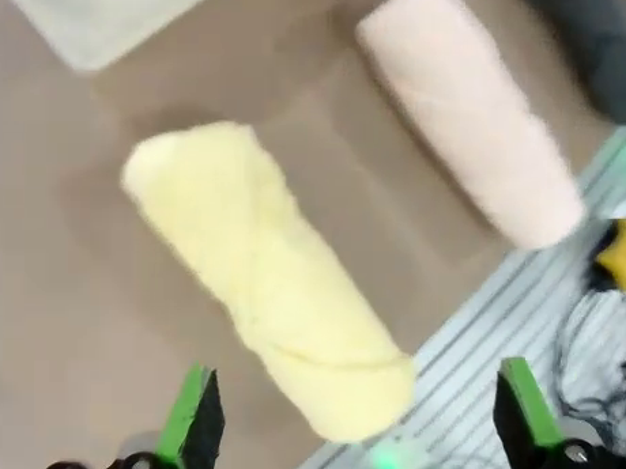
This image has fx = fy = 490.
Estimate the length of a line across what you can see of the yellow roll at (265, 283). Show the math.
True span ~ 6.9 cm
Edge pixels: (229, 311), (324, 240)
Apparent span = sqrt((324 - 229)**2 + (311 - 240)**2) = 119 px
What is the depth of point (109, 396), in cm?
30.1
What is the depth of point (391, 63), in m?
0.325
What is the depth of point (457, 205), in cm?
39.3
